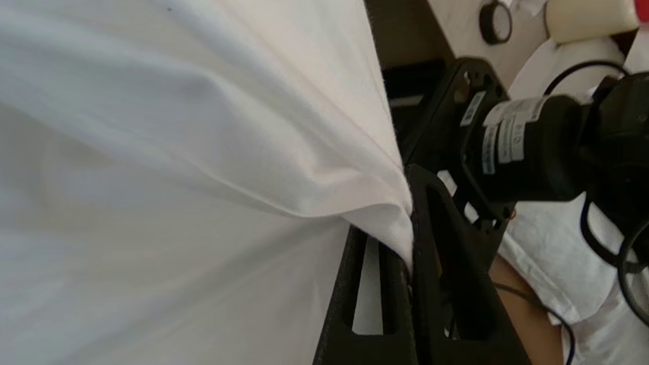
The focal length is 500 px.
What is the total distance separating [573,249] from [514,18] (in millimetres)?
331

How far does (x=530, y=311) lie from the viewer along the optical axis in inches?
27.65

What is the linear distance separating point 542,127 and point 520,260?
367 mm

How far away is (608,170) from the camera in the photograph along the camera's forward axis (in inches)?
12.68

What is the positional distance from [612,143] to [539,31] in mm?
503

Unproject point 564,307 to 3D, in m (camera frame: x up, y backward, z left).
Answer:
(-0.182, -0.690, -0.351)

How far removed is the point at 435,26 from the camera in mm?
602

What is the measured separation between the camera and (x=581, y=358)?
2.403ft

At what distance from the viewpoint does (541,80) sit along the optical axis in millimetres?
734

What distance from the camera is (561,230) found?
0.637 metres

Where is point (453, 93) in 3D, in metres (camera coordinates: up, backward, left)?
(0.076, -0.416, -0.110)

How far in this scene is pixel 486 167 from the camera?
0.389 metres

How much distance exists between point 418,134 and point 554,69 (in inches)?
18.48

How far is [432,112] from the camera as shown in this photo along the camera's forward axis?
0.408 meters

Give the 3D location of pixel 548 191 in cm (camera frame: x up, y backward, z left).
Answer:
(-0.6, -36.1, -16.9)

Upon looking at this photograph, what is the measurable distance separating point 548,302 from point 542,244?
10.7cm

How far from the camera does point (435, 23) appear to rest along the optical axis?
0.598m
